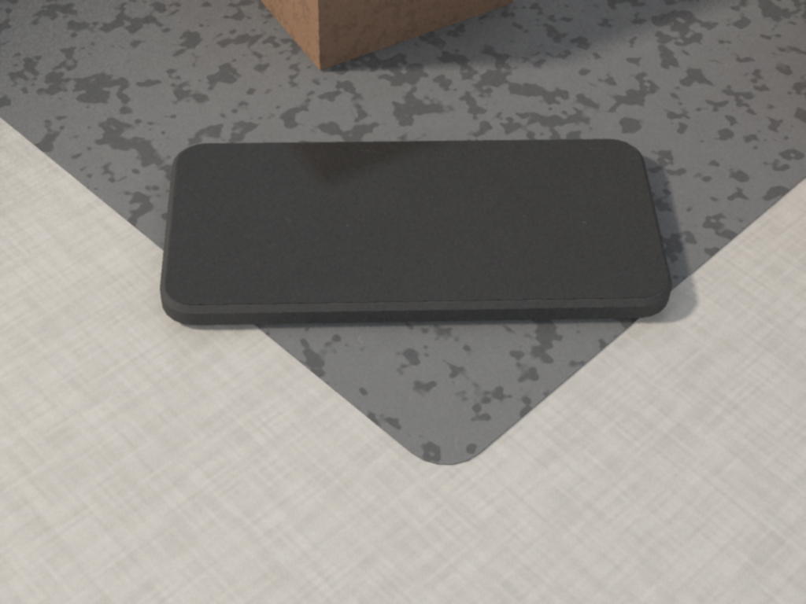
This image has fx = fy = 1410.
lens-to-phone at <412, 233> distance: 420 mm
camera depth of the surface at <180, 366>: 395 mm
depth at the surface at <279, 311>: 400 mm
depth at the surface at <169, 235>: 417 mm
the surface at <704, 369> z-depth: 399 mm
distance camera to the surface at <235, 163>: 439 mm
